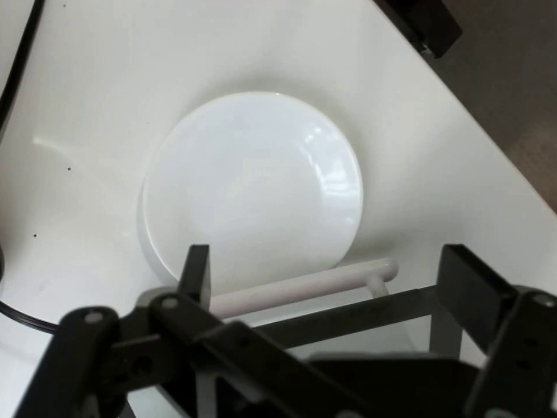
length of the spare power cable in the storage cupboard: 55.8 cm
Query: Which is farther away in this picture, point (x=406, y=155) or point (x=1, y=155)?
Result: point (x=406, y=155)
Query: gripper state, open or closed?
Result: open, fingers apart
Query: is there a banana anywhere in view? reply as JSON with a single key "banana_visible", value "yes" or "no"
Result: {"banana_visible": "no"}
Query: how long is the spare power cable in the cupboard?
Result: 55.8 cm
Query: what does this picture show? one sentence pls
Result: A round white plate on a white surface, with a white bar next to it and black gripper fingers at the bottom of the frame.
